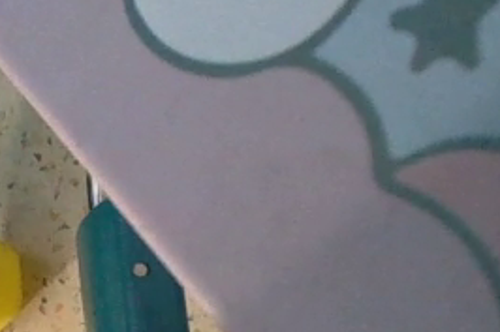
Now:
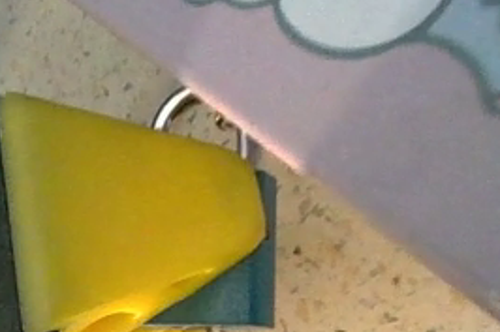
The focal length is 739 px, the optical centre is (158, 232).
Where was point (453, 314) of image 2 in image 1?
out of view
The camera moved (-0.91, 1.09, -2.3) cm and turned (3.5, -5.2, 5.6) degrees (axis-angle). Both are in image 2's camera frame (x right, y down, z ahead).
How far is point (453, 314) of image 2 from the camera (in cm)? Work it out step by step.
In image 1: out of view, so can't triangulate
Depth ≈ 13.5 cm
